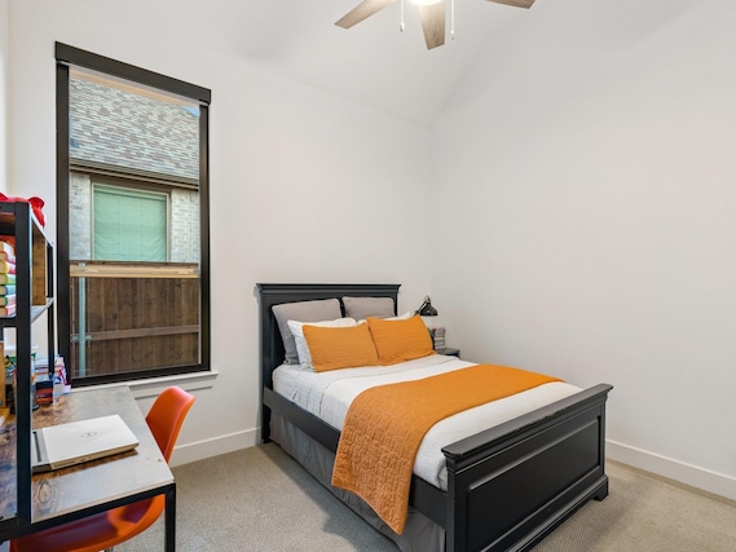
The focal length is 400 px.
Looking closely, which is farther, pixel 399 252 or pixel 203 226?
pixel 399 252

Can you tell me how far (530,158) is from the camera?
332 cm

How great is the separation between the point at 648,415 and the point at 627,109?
212cm

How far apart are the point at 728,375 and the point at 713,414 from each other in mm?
261

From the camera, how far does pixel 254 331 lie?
3.13m

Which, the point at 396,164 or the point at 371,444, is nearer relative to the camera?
the point at 371,444

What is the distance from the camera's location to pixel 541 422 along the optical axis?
1.85 m

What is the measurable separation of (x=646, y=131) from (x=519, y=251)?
4.01 ft

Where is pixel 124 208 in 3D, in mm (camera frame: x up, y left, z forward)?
(484, 1746, 2955)

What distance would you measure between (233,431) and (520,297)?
253 cm

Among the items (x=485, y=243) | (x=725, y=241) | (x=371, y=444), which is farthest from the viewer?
(x=485, y=243)

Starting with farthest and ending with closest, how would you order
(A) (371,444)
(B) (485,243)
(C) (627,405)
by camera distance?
(B) (485,243)
(C) (627,405)
(A) (371,444)

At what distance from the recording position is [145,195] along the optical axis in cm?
303

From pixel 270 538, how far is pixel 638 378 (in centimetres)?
251

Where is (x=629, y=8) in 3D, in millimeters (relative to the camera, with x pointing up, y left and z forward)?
(1865, -1823, 2721)

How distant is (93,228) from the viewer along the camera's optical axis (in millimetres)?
2787

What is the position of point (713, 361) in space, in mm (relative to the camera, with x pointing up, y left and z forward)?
(-521, -2108, 2361)

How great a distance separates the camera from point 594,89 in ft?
9.59

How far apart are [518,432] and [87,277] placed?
2797 millimetres

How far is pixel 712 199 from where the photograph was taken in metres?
2.37

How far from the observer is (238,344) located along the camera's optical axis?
3.06 metres

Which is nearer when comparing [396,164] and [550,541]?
[550,541]

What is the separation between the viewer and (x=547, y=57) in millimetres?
3200
